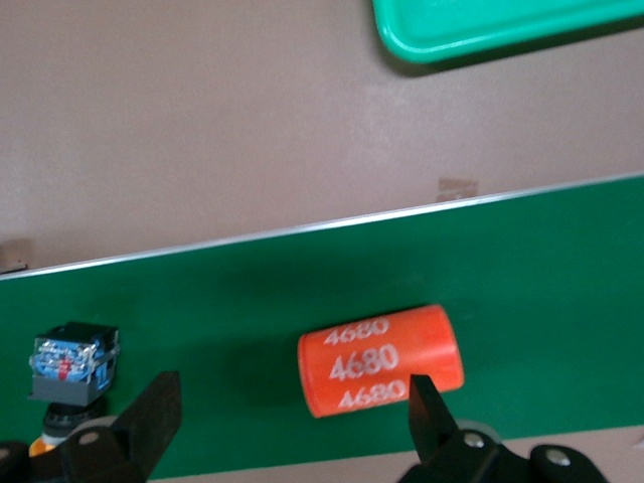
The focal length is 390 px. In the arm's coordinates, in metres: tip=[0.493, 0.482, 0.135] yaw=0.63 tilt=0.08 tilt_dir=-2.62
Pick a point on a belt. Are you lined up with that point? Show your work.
Belt: pixel (272, 332)
Where the gripper would land: (311, 340)
Error right in the image ≈ -0.026 m
Error up in the image ≈ -0.003 m
Image right, in the arm's axes = (cos(yaw), sin(yaw)) = (cos(0.63), sin(0.63)) = (0.808, 0.589)
Image up, in the arm's axes = (-sin(yaw), cos(yaw)) = (-0.589, 0.808)
Move = error right * image right + error up * image up = -0.026 * (0.808, 0.589) + (-0.003) * (-0.589, 0.808) = (-0.019, -0.018) m
Goal = tip + move = (0.493, 0.482) + (-0.019, -0.018) = (0.474, 0.464) m
Length of the move = sqrt((-0.019)^2 + (-0.018)^2) = 0.026 m
Lined up (within 0.02 m)? 0.026 >= 0.02, so no
